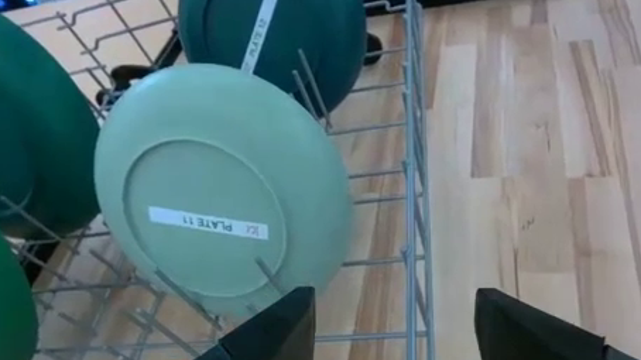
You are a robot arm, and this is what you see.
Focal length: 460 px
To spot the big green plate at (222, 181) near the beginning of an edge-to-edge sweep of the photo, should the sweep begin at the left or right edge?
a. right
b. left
b
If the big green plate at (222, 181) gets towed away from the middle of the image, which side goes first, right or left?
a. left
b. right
a
